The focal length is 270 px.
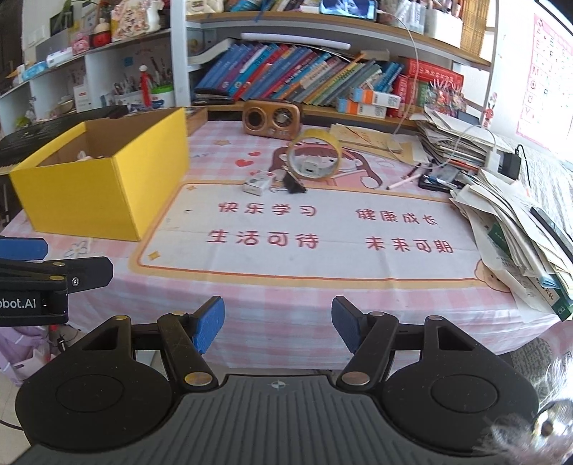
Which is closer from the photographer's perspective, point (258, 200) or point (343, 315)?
point (343, 315)

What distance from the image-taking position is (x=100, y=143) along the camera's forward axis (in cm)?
42.2

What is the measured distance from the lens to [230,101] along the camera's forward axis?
2.337 feet

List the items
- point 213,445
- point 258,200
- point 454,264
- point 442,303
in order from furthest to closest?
point 258,200, point 454,264, point 442,303, point 213,445

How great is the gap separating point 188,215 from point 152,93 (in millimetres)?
640

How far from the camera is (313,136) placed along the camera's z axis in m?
0.39

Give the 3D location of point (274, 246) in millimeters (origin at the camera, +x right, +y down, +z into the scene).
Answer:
(-3, 10, 312)

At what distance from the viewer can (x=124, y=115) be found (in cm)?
68.7

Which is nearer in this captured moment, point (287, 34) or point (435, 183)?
point (435, 183)

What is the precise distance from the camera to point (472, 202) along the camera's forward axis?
0.35 metres

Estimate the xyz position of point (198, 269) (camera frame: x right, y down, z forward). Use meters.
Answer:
(-0.085, 0.034, 0.280)

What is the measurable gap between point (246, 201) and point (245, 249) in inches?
3.93

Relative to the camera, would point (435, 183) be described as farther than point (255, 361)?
Yes

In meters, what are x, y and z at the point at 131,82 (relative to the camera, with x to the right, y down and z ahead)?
(-0.562, -0.606, 0.797)

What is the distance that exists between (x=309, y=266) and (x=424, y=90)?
29.06 inches

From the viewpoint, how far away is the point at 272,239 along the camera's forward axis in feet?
1.06

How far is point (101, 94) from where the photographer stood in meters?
0.74

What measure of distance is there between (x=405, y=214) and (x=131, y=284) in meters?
0.39

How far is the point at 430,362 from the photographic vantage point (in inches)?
2.21

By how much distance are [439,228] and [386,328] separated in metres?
0.35

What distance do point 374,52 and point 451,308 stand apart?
76.9 cm

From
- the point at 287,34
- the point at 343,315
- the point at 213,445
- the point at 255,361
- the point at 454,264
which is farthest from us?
the point at 287,34

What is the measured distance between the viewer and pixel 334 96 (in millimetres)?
706
